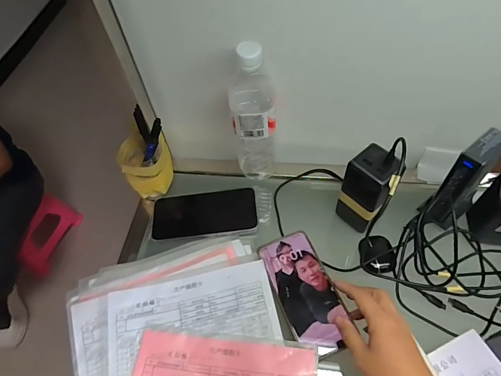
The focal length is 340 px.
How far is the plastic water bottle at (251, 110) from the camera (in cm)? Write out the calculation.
Edge pixels: (250, 40), (254, 179)
Physical size ≈ 20.3 cm
Size in the image = √((254 − 250)² + (179 − 40)²) = 139 px
Depth = focal length × physical size ÷ size in the image = 340 × 20.3 ÷ 139 = 49.7 cm
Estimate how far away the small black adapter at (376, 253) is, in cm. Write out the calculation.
Edge pixels: (376, 235), (376, 272)
Physical size ≈ 5.2 cm
Size in the image = 272 − 235 = 37 px
Depth = focal length × physical size ÷ size in the image = 340 × 5.2 ÷ 37 = 47.8 cm
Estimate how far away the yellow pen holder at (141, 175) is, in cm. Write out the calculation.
Edge pixels: (140, 135), (140, 196)
Physical size ≈ 9.9 cm
Size in the image = 196 − 135 = 61 px
Depth = focal length × physical size ÷ size in the image = 340 × 9.9 ÷ 61 = 55.2 cm
